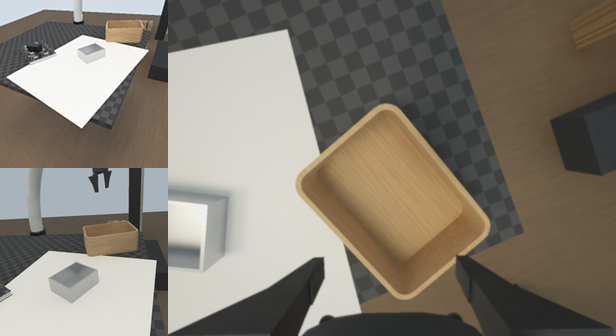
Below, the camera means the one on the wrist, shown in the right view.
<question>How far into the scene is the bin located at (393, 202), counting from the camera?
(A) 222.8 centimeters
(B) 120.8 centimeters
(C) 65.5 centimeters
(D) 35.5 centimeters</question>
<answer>D</answer>
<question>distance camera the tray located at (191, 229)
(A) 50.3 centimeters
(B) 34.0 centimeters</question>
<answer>B</answer>
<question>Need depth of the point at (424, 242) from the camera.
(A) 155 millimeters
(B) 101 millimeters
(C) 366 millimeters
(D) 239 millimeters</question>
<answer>C</answer>
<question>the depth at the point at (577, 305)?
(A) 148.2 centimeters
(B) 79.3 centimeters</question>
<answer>A</answer>
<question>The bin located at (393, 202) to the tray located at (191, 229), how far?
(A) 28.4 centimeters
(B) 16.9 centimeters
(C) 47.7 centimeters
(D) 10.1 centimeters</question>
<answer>A</answer>
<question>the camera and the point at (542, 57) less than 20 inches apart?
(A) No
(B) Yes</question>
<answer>A</answer>
